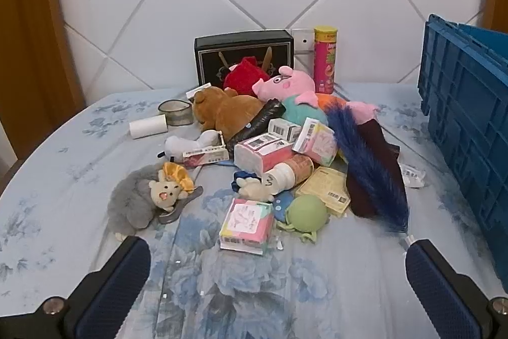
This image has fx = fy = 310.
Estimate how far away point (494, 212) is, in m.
0.397
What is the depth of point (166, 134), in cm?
77.3
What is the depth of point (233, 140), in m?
0.646
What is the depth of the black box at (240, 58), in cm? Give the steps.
True size ≈ 28.2 cm
Edges: (196, 64), (294, 51)
Size in the image = sqrt((294 - 196)^2 + (64 - 51)^2) = 99 px
Depth = focal length * true size / size in the image = 310 * 28.2 / 99 = 88.3 cm
